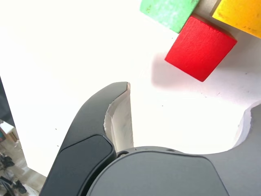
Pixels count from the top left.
- Camera-to-spot at 235,32 range in millimeters?
- Approximately 146 mm
- Compared with the red cube near 200,49, is the spot at 164,157 farther from the camera?
- No
- Does the spot at 96,58 lie farther from the camera than the spot at 135,7?
- Yes
- Report the depth value at the spot at 31,149. Answer in millimeters.
- Approximately 436 mm
